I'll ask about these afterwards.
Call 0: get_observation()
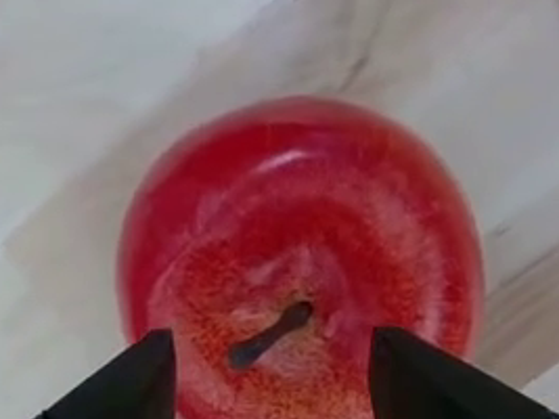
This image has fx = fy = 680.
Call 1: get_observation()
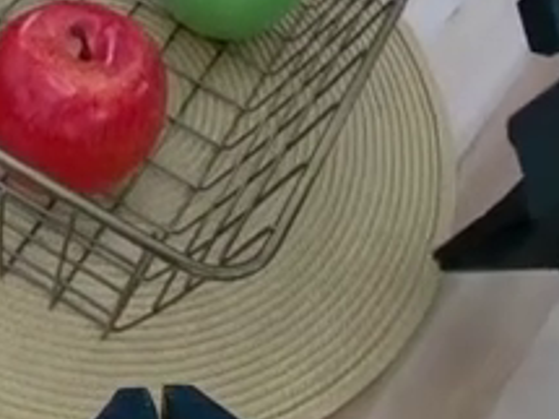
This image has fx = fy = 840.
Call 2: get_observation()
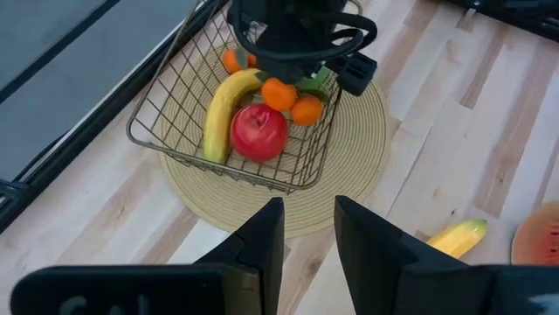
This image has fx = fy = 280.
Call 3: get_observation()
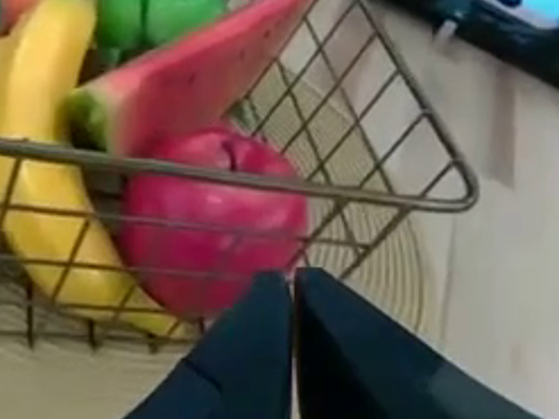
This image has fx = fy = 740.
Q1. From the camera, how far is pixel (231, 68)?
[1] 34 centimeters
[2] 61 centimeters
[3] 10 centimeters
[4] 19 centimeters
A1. 1

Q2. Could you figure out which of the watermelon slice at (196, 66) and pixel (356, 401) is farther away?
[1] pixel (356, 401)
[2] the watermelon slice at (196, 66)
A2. 2

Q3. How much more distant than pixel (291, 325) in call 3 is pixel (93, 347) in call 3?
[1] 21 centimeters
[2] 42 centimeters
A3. 1

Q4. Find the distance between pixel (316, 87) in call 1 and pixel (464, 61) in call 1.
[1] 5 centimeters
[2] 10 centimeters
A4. 2

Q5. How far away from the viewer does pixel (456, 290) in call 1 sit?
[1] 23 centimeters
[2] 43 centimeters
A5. 2

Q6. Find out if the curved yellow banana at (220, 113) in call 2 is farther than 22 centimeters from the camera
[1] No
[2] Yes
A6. 2

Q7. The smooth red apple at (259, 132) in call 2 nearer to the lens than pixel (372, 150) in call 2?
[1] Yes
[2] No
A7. 1

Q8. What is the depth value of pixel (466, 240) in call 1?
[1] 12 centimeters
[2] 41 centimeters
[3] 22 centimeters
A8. 2

